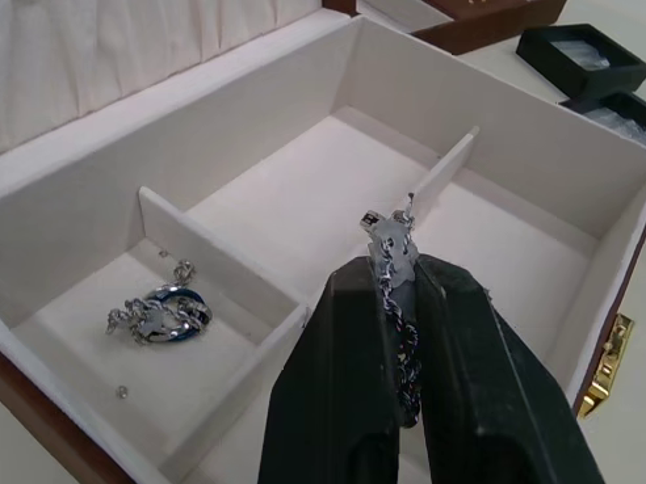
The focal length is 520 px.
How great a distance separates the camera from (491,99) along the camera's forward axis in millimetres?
246

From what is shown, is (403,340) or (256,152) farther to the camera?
(256,152)

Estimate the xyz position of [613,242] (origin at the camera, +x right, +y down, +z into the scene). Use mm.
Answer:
(121, 0, 209)

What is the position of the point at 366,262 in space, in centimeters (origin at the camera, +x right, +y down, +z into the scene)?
(0.8, 0.4, 9.0)

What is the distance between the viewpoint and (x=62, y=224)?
7.06 inches

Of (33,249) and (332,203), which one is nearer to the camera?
(33,249)

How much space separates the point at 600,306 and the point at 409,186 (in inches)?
4.85

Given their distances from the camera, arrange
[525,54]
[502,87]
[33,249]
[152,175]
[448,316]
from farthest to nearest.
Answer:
1. [525,54]
2. [502,87]
3. [152,175]
4. [33,249]
5. [448,316]

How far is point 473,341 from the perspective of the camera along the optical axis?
0.225 ft

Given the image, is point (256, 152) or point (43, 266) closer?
point (43, 266)

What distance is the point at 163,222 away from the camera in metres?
0.200

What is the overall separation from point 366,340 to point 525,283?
18.0cm

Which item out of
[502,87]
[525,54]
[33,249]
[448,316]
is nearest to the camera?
[448,316]

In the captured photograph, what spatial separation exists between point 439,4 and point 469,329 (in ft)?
1.136

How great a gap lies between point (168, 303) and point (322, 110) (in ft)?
0.462

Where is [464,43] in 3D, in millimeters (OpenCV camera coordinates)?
(104, -146, 371)

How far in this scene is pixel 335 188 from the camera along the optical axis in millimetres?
255

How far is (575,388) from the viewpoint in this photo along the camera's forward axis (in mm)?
133

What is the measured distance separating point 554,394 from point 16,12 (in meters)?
0.184

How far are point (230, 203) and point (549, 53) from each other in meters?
0.269

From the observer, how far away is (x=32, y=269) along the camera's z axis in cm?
17.7

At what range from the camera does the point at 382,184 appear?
0.260 metres

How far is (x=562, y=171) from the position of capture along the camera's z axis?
0.790 feet
